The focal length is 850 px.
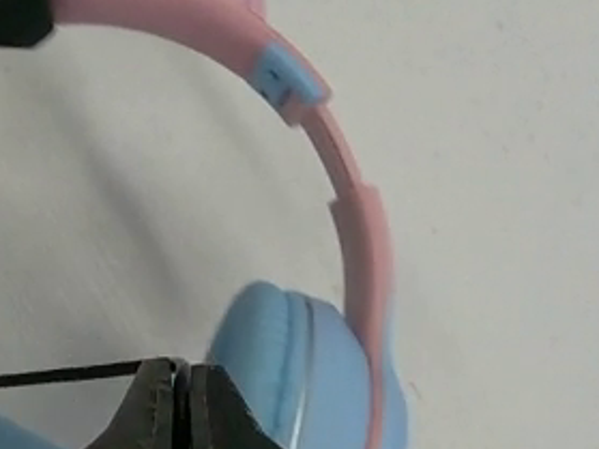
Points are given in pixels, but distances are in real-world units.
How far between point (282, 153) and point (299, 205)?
0.088 feet

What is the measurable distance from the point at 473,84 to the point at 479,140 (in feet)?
0.104

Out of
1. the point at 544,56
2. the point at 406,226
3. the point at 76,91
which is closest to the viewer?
the point at 76,91

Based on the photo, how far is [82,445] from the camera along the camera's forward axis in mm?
355

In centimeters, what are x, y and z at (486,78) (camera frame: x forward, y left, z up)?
(48.2, -10.1, 8.0)

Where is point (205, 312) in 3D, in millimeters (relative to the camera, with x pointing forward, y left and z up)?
(390, 45, -41)

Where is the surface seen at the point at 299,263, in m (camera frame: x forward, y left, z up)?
(0.414, 0.001, -0.019)

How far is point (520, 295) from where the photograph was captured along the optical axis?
0.464 metres

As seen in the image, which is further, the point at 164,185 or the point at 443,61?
the point at 443,61

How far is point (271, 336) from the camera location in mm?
234

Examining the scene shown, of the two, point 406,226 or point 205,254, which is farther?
point 406,226

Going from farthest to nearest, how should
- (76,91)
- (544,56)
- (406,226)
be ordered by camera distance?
(544,56) → (406,226) → (76,91)

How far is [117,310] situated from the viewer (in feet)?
1.223

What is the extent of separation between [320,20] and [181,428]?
1.189 feet

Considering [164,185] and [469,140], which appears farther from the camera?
[469,140]

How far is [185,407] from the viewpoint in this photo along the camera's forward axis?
11.6 centimetres

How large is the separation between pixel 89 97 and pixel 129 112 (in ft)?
0.067

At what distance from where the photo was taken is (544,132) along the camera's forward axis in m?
0.491

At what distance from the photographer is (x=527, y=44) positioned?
0.498 metres

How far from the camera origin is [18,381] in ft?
1.144

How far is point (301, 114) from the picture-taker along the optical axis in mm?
261

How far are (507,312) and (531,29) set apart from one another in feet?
0.540

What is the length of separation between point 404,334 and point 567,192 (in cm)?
13.3
